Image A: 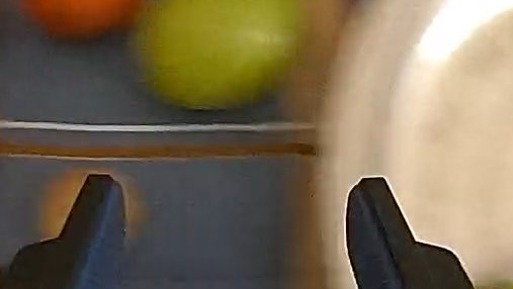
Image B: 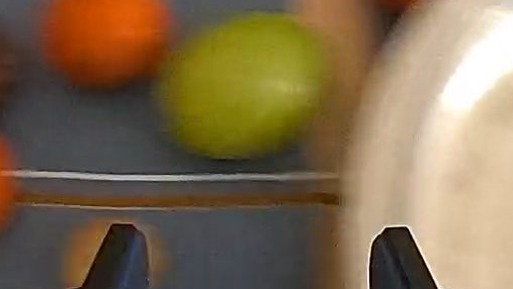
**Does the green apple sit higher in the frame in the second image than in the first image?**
No

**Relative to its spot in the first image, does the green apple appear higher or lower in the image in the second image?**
Lower

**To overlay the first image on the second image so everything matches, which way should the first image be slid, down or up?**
Down

